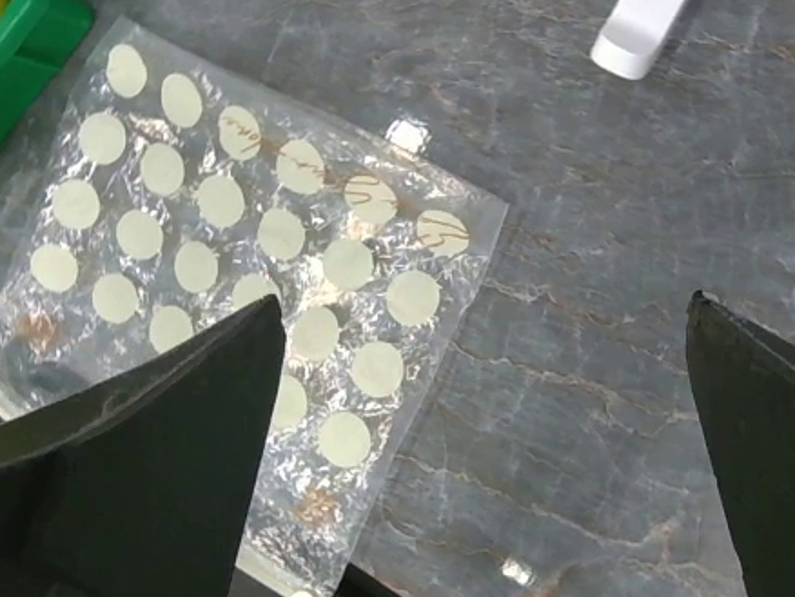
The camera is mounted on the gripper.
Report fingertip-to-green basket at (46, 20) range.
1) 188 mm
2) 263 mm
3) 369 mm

3)

